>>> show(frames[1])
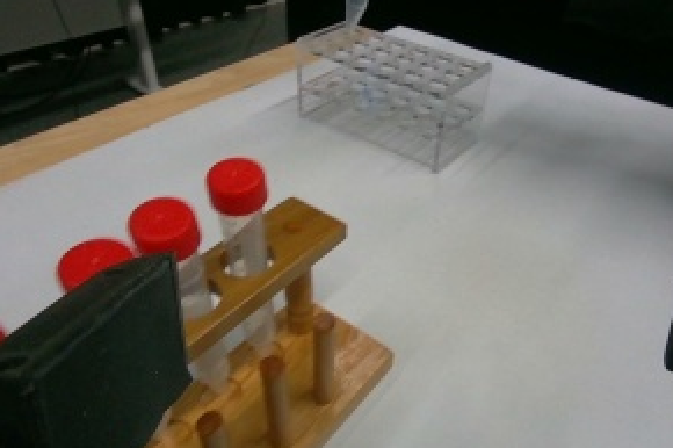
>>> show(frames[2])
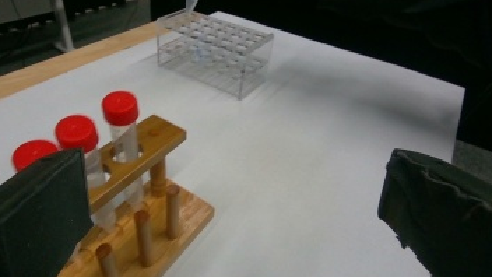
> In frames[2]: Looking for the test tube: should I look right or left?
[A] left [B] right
[A]
